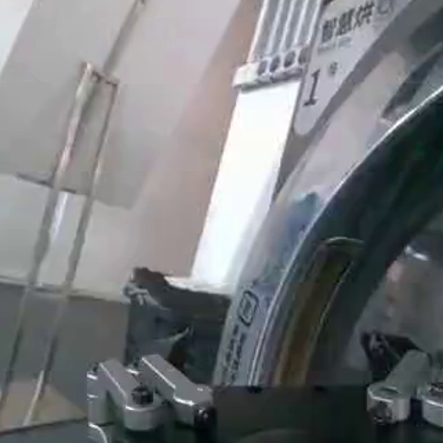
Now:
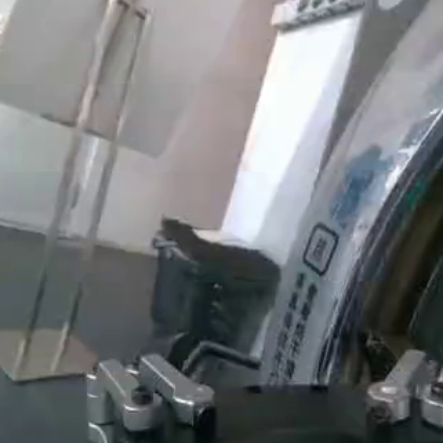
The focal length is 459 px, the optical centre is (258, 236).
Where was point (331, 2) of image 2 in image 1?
[286, 67]
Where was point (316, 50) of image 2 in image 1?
[271, 109]
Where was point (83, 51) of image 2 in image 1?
[60, 118]
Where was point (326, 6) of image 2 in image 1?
[281, 70]
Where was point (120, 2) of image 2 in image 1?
[94, 73]
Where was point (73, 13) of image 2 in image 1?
[51, 84]
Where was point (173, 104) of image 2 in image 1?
[143, 161]
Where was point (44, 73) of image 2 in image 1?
[24, 139]
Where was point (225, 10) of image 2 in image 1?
[190, 77]
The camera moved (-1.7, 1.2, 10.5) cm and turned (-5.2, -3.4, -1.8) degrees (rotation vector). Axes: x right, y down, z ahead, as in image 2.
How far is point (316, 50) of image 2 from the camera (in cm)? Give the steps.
Match in image 1: (271, 109)
Lens distortion: small
Without the rotation = (271, 109) rotated by (5.2, 3.4, 1.8) degrees = (304, 63)
Parallax in y = 63 - 50 = 13 px
Pixels from centre = 63 - 236 = -173 px
Depth = (focal length * move down - pixels from centre * move ahead) / parallax = (459 * 1.2 - (-173) * 10.5) / 13 = (550.8 - (-1816.5)) / 13 = 2367.3 / 13 = 182.1 cm
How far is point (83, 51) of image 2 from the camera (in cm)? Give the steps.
Match in image 1: (60, 118)
Lens distortion: small
Without the rotation = (60, 118) rotated by (5.2, 3.4, 1.8) degrees = (91, 70)
Parallax in y = 70 - 51 = 19 px
Pixels from centre = 70 - 236 = -166 px
Depth = (focal length * move down - pixels from centre * move ahead) / parallax = (459 * 1.2 - (-166) * 10.5) / 19 = (550.8 - (-1743)) / 19 = 2293.8 / 19 = 120.7 cm
